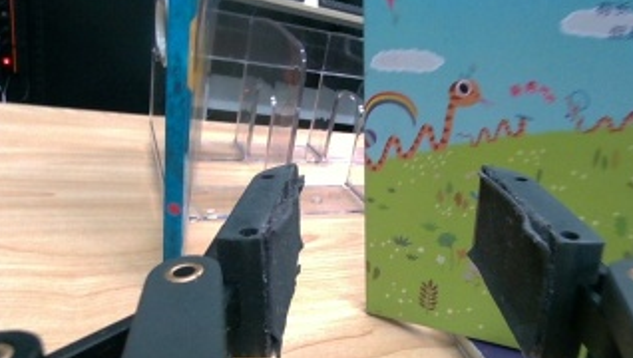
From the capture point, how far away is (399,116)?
0.698 ft

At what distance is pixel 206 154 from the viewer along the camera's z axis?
1.316ft

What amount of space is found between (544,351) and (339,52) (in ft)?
1.286

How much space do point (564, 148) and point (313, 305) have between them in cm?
15.2

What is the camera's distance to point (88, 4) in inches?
62.41

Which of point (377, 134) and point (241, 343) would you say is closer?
point (241, 343)

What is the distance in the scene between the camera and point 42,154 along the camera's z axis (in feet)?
1.126

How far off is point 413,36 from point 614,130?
9.7 cm

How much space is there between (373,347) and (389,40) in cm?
15.5

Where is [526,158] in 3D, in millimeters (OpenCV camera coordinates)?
(96, -10, 191)

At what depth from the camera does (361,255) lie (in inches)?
11.78

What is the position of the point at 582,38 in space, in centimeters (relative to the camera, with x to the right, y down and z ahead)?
(11.1, -5.9, 17.1)

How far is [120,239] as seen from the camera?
265 millimetres

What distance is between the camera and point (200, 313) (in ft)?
0.210

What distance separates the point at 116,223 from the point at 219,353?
0.250 meters

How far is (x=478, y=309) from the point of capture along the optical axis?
22.0 cm

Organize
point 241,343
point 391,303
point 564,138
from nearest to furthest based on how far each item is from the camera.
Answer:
point 241,343 → point 564,138 → point 391,303

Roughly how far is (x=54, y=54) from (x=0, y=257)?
5.834ft

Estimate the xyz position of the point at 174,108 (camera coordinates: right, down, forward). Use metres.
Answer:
(-0.060, -0.030, 0.187)

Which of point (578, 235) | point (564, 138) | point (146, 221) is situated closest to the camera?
point (578, 235)

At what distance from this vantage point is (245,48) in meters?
0.377

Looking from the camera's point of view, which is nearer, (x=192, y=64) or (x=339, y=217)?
(x=192, y=64)

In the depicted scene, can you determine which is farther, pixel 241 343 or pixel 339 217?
pixel 339 217
